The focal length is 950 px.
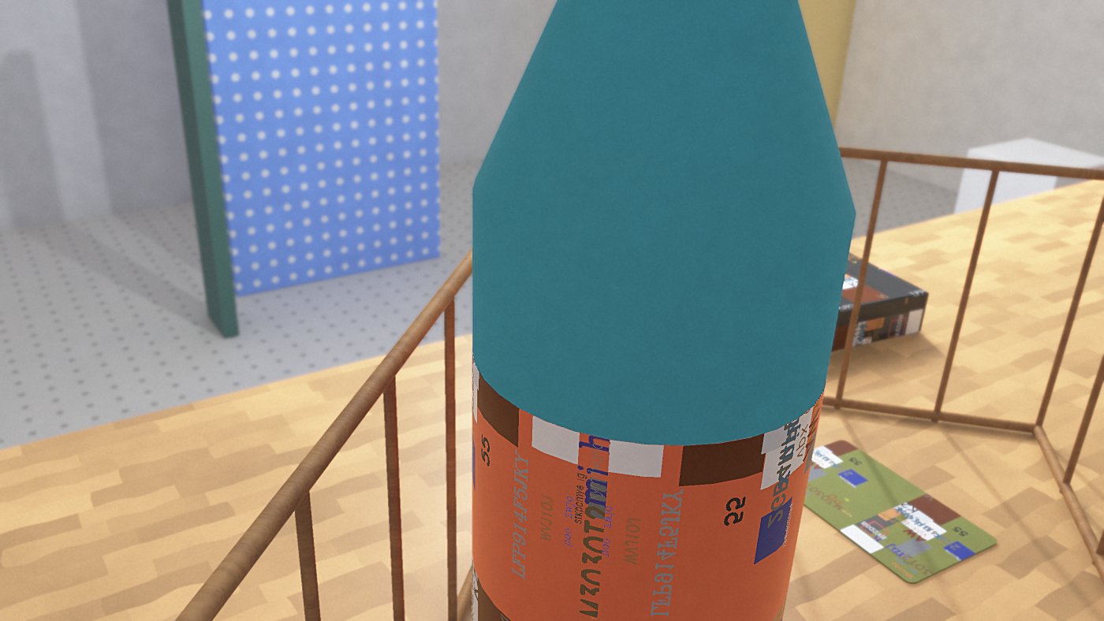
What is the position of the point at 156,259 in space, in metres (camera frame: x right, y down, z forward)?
(-1.141, -0.147, 2.738)

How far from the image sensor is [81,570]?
354 mm

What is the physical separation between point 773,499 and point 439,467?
0.254 meters

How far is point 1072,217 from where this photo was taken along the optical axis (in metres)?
0.770

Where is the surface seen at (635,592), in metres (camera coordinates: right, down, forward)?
(0.016, 0.056, 0.187)

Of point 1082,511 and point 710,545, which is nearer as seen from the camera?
point 710,545

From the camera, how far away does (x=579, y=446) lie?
17.7 centimetres

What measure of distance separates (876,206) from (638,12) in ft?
1.009

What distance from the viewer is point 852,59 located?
12.751ft

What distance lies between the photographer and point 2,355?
7.202 ft

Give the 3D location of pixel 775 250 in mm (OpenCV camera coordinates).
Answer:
(38, -10, 160)

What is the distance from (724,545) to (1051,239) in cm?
64.5

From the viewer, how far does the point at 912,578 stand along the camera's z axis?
0.365 metres

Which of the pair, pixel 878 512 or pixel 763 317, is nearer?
pixel 763 317

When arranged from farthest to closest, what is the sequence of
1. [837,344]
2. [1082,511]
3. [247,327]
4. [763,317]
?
1. [247,327]
2. [837,344]
3. [1082,511]
4. [763,317]

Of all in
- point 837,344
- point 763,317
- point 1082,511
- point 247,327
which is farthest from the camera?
point 247,327

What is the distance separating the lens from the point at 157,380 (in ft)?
6.957

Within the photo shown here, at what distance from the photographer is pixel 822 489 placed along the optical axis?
1.364ft

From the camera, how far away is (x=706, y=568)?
0.612 feet

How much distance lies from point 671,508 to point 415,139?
254.2cm

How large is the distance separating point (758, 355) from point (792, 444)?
2.7 centimetres

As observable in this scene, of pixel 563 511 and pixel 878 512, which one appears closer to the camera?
pixel 563 511

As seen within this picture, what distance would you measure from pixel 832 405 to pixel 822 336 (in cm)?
31.6
